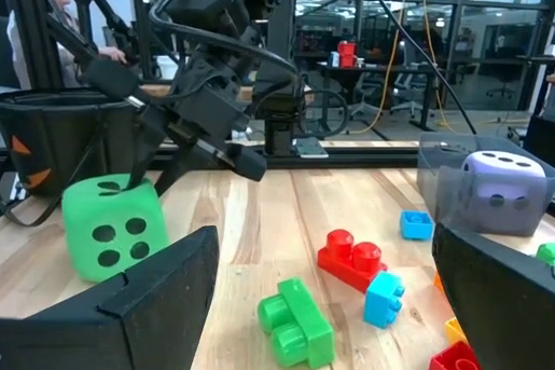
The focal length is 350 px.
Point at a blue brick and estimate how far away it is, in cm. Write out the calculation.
Pixel: (383, 295)
Endpoints: (372, 325), (394, 275)
Size in pixels = √((394 - 372)² + (325 - 275)²) = 55 px
Real size ≈ 4.4 cm
Depth = focal length · real size / size in pixels = 350 · 4.4 / 55 = 28.0 cm
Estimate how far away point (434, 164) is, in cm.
58.4
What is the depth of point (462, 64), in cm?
482.1
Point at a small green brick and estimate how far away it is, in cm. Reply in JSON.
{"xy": [553, 251], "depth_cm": 32.9}
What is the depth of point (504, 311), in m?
0.07
